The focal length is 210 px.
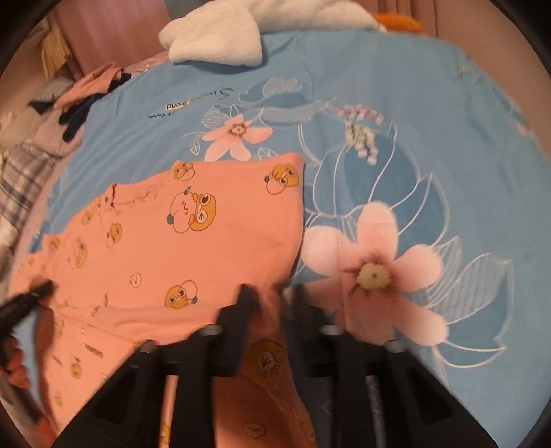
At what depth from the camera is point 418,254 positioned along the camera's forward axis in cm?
11.2

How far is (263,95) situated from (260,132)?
10.5cm

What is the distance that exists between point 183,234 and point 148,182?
109 millimetres

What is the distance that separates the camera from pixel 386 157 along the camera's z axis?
15.0 centimetres

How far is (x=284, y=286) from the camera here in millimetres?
117

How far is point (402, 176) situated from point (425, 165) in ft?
0.113

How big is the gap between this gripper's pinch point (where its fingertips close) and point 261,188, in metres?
0.073

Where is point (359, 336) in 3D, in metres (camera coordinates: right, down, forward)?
(0.044, 0.052, 0.097)

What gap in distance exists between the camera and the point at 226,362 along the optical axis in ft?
0.217

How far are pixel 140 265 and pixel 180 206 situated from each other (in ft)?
0.197

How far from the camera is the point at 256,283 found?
0.118m

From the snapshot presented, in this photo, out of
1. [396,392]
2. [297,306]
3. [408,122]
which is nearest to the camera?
[396,392]

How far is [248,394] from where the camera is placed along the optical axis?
8.9 cm

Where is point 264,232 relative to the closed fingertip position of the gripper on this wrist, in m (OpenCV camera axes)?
(-0.008, -0.039, 0.003)

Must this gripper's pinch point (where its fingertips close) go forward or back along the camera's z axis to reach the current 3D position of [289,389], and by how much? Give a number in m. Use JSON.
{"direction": "back", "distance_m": 0.044}

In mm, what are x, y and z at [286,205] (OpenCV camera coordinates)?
(7, -20, 137)

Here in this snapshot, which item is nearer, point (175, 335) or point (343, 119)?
point (175, 335)

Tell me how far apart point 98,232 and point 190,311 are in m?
0.171

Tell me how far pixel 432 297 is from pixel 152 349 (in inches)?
5.76

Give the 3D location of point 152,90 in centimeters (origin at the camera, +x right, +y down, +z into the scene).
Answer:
(-29.8, -35.6, 36.1)

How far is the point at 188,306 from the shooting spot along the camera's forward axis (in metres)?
0.121

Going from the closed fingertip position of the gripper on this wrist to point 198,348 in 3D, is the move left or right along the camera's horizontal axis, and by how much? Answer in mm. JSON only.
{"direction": "left", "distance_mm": 29}

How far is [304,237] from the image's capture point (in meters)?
0.131

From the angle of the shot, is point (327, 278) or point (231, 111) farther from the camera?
point (231, 111)

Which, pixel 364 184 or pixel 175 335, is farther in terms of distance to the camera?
pixel 364 184

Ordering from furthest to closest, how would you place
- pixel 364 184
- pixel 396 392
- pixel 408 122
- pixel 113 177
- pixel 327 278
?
pixel 113 177 > pixel 408 122 > pixel 364 184 > pixel 327 278 > pixel 396 392

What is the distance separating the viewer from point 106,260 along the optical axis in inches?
6.27
